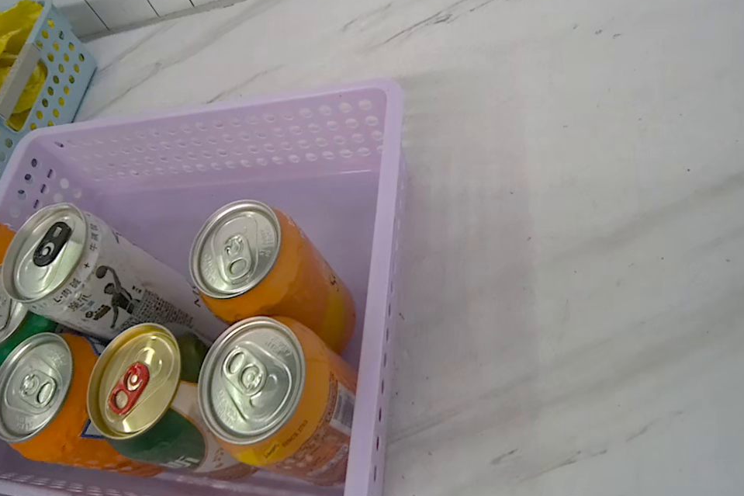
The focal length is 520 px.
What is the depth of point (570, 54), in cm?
40.1
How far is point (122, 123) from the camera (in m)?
0.42
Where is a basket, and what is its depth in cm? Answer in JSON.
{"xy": [307, 151], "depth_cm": 40.8}
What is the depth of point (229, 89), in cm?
51.8
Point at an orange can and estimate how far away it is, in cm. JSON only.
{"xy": [276, 384], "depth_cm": 23.4}
